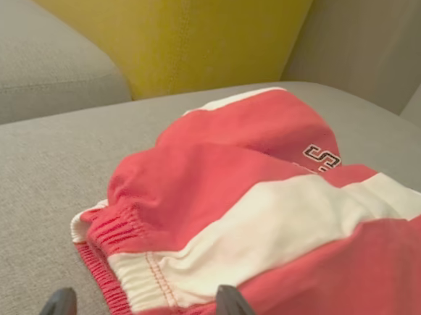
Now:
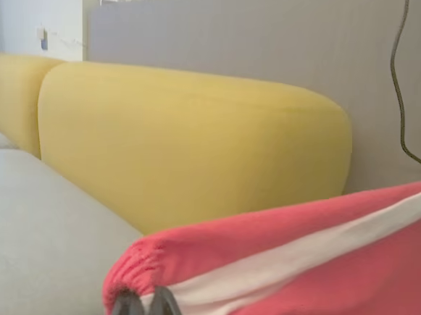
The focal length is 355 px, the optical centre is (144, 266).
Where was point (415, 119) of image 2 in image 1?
out of view
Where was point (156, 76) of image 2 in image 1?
out of view
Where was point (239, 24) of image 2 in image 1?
out of view
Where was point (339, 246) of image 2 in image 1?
moved
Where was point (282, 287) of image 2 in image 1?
moved
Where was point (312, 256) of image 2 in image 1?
moved
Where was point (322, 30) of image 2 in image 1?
out of view
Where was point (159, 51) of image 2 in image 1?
out of view
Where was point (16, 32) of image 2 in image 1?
out of view
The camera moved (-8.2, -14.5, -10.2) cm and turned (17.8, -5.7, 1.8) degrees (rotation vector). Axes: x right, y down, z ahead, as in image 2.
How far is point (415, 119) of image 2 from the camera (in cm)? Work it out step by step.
Match in image 1: out of view, so can't triangulate
Depth by eye ≈ 63.9 cm
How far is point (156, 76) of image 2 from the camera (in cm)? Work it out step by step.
Match in image 1: out of view, so can't triangulate
Depth by eye ≈ 86.3 cm
